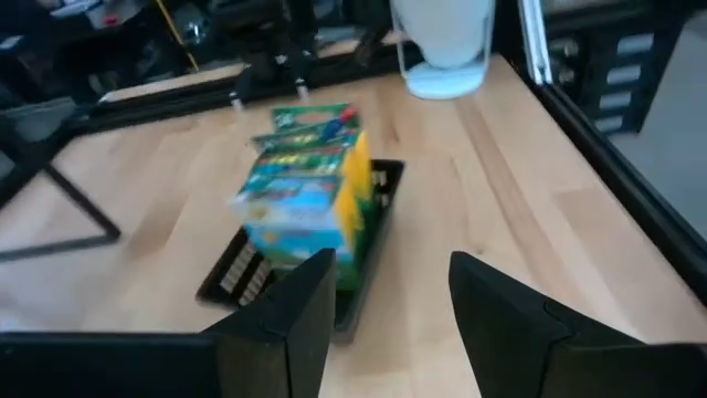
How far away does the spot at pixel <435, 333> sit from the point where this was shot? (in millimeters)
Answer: It's 251mm away.
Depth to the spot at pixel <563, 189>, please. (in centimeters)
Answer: It's about 32.5cm away.
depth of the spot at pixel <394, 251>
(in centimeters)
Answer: About 30.9cm.
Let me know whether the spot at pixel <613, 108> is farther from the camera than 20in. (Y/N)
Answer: Y.
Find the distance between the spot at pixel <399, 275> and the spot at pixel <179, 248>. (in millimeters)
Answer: Somewhere around 225mm.
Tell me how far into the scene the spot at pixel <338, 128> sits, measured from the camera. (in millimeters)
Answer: Looks like 255mm.
